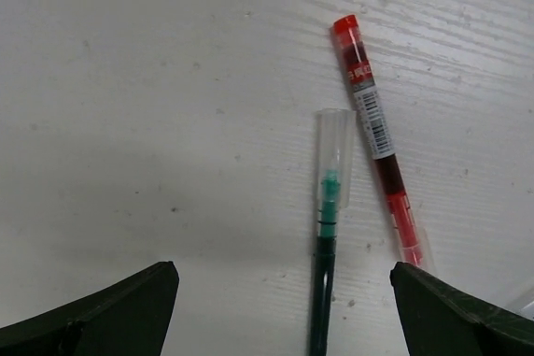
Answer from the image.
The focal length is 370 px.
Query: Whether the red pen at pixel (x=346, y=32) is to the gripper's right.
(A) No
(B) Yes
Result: B
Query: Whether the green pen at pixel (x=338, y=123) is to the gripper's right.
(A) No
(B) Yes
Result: B
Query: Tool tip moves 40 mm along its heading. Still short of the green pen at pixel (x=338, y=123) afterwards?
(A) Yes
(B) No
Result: A
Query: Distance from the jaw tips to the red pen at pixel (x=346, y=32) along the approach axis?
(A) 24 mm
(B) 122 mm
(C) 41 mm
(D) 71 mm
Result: D
